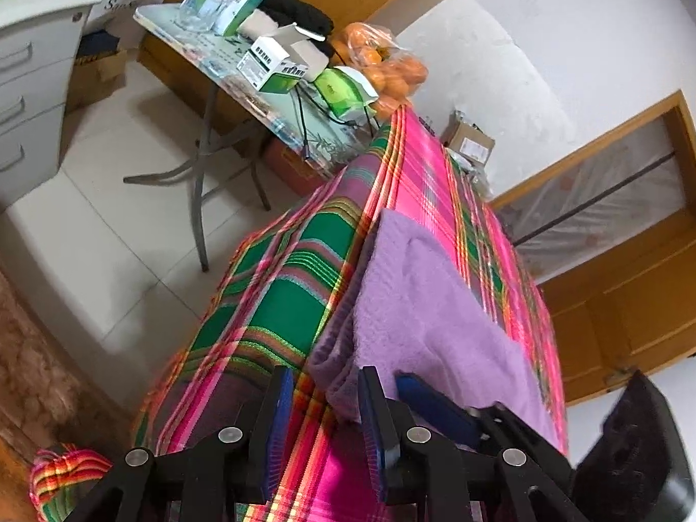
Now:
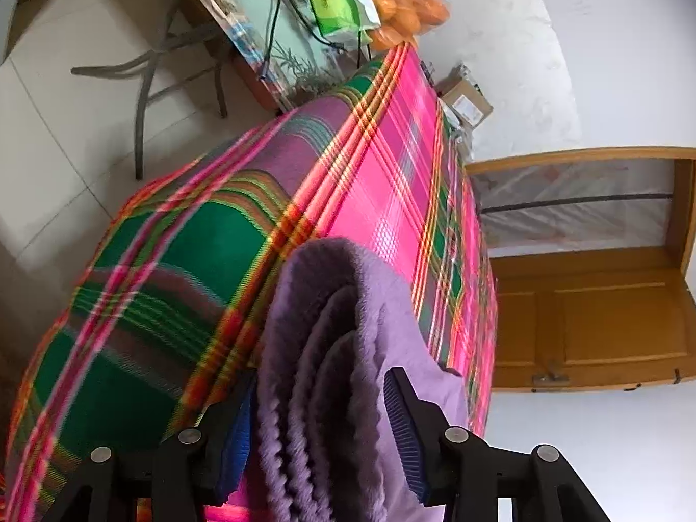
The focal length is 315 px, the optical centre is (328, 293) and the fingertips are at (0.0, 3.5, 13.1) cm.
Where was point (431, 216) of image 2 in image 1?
[460, 230]
